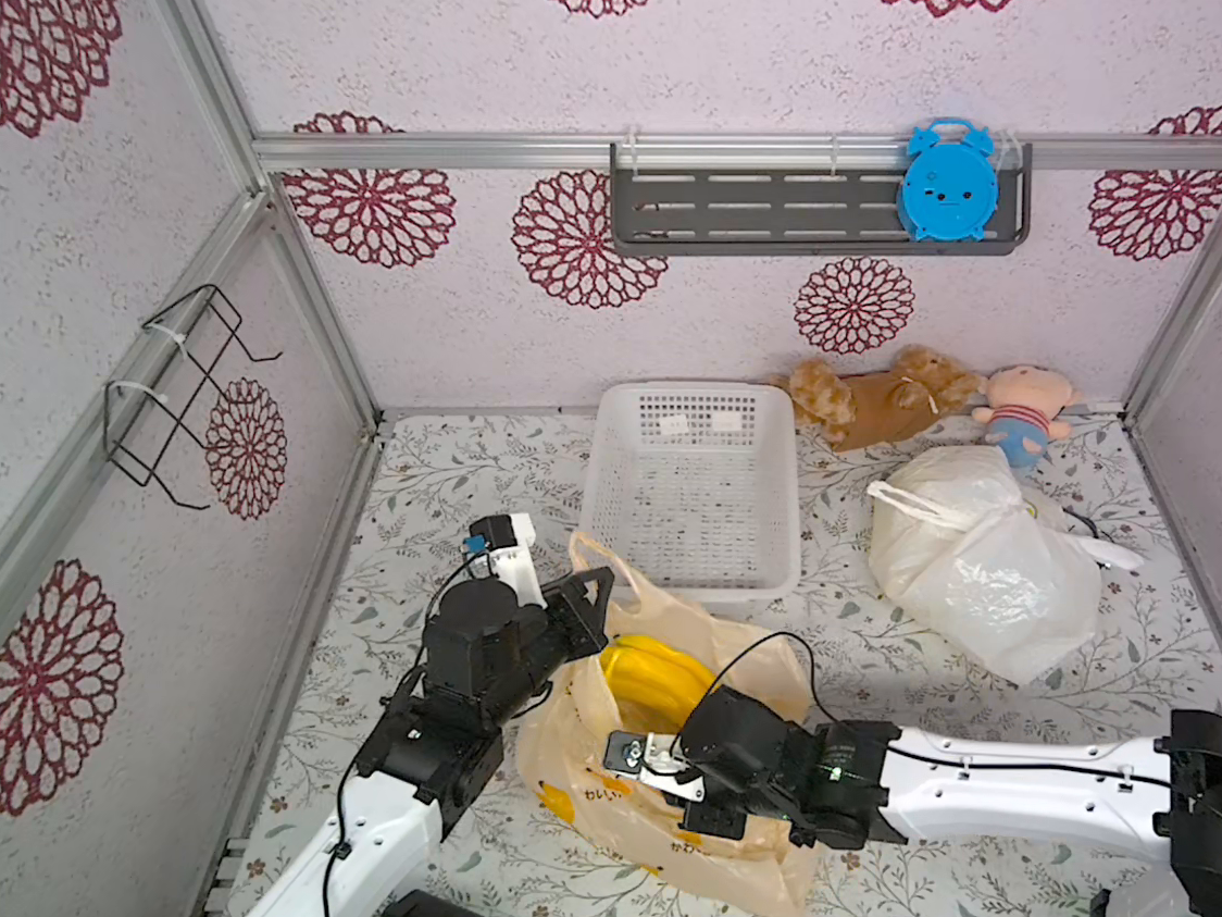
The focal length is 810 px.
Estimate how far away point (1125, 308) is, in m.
1.149
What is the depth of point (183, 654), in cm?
84.9
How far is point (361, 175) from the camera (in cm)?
98.5
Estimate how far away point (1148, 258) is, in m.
1.087
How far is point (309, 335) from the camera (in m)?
1.120
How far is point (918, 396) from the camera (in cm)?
108.4
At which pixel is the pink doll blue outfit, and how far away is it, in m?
(1025, 406), 1.156 m
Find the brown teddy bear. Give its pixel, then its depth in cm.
(849, 411), 110.6 cm
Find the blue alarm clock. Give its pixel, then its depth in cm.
(949, 177), 91.9 cm
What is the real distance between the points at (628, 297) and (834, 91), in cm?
38.0
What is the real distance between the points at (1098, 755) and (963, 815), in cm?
9.7
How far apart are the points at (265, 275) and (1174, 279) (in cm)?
120.8
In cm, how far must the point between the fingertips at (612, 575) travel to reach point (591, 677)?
9.7
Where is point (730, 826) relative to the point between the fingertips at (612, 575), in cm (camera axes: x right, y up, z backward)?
11.3, -20.8, 8.5
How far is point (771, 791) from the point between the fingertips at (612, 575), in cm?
28.1
